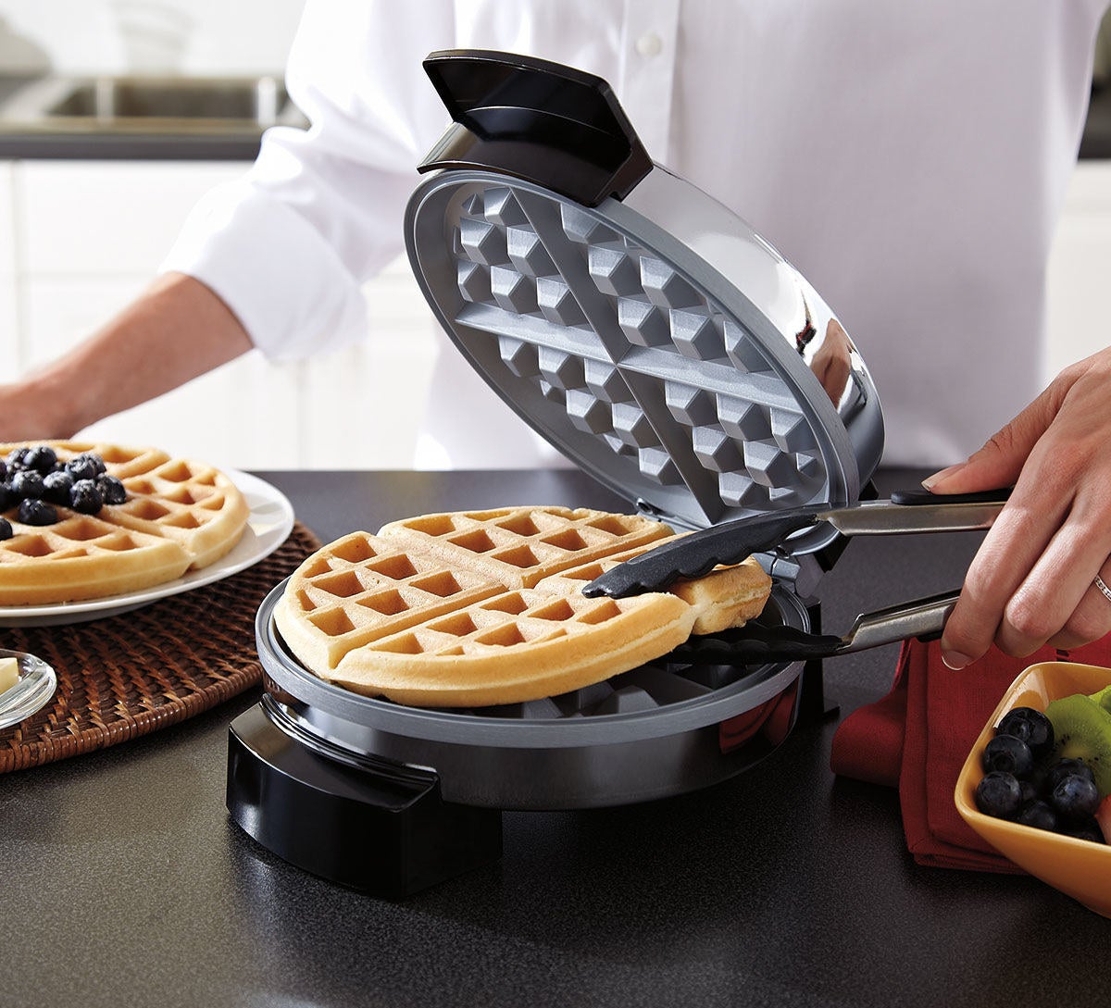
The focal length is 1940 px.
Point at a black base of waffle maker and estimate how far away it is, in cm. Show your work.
Location: (382, 801)
Endpoints: (231, 814), (831, 712)
Apparent span = √((831 - 231)² + (814 - 712)²) = 609 px
True span ≈ 20.5 cm
Depth = focal length · true span / apparent span = 1940 · 20.5 / 609 = 65.3 cm
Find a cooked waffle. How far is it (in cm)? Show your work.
Location: (494, 607)
Endpoints: (274, 617), (767, 591)
Apparent span = √((767 - 274)² + (617 - 591)²) = 494 px
True span ≈ 18.1 cm
Depth = focal length · true span / apparent span = 1940 · 18.1 / 494 = 71.1 cm
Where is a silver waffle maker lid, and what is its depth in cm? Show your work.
Location: (631, 307)
Endpoints: (427, 68), (831, 529)
Apparent span = √((831 - 427)² + (529 - 68)²) = 613 px
True span ≈ 23.2 cm
Depth = focal length · true span / apparent span = 1940 · 23.2 / 613 = 73.4 cm
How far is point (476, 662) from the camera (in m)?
0.649
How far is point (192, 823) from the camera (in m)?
0.692
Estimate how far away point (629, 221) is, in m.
0.670
